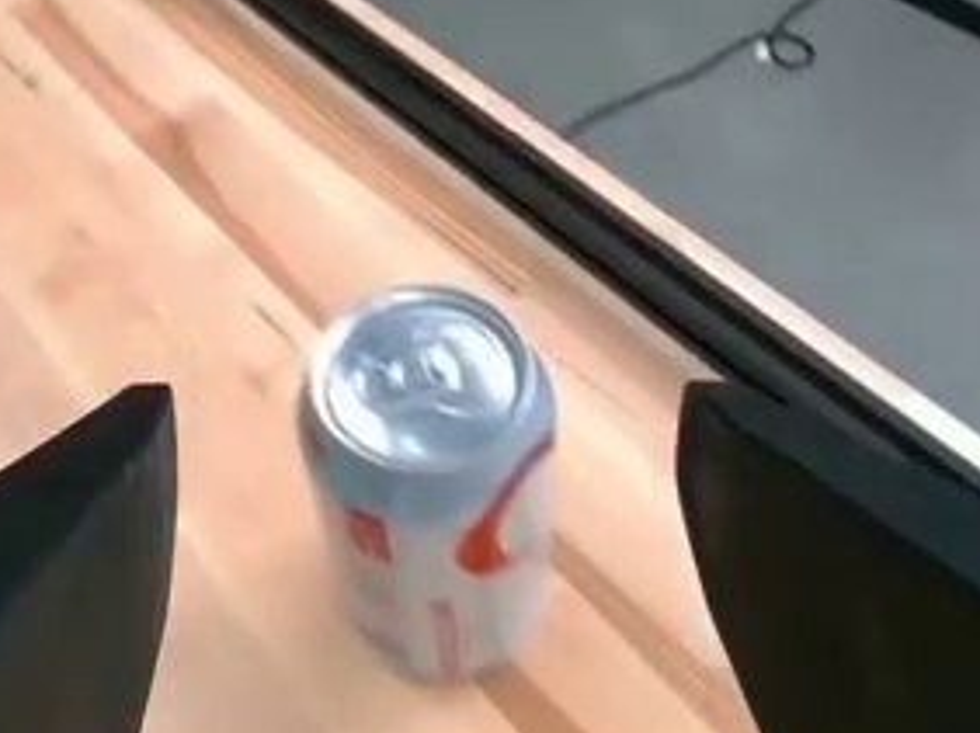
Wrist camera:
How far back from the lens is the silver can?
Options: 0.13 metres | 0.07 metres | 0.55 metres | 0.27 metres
0.27 metres

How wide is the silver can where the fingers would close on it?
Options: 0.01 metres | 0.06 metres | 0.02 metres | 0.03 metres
0.06 metres

